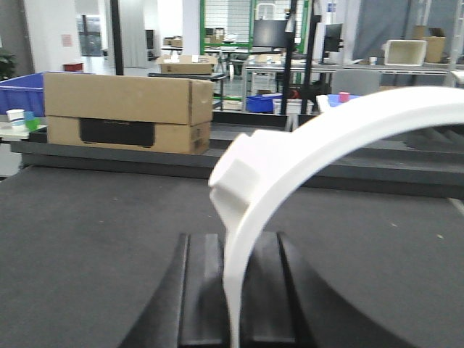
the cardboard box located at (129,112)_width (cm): 22.6
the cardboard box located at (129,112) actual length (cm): 53.1
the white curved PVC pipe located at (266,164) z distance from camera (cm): 8.7
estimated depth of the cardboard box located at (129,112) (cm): 110.2
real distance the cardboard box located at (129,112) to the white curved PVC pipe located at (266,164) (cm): 107.7
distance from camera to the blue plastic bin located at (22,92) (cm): 177.6
